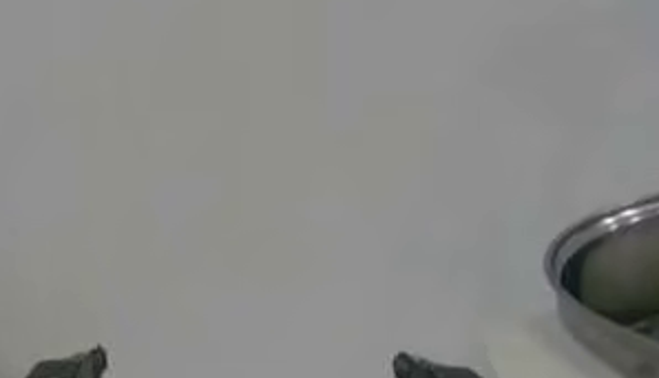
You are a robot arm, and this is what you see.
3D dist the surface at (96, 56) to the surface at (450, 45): 12.7 inches.
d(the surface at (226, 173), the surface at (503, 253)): 10.4 inches.
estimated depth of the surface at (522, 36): 26.2 inches.
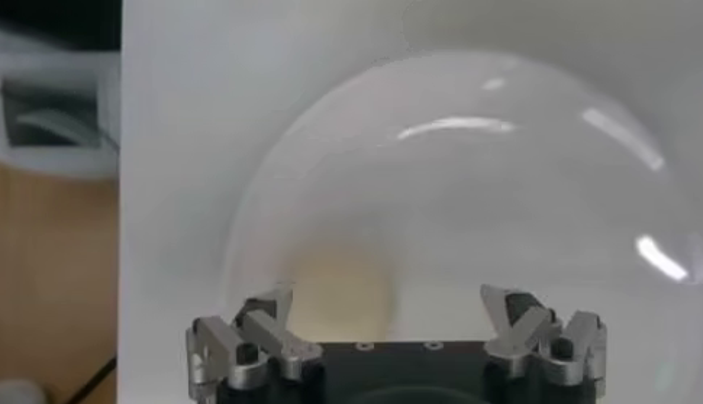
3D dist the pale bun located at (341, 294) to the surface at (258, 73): 6.4 inches.
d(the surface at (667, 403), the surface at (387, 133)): 10.6 inches.
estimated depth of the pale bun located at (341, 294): 13.0 inches.
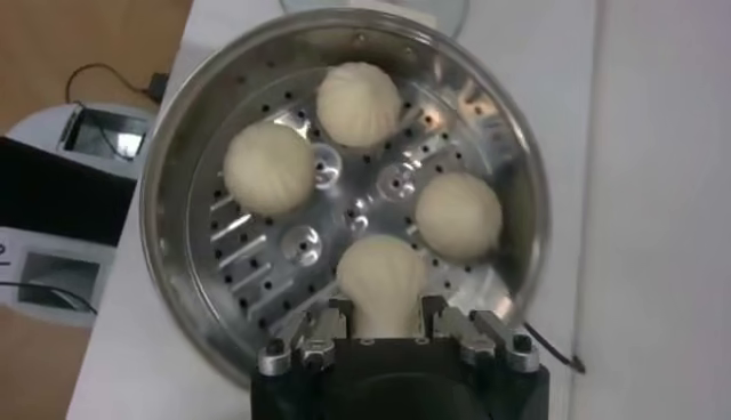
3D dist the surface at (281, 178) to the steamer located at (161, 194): 3.4 inches.
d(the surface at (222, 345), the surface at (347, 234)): 5.2 inches.
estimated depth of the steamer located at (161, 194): 10.6 inches.
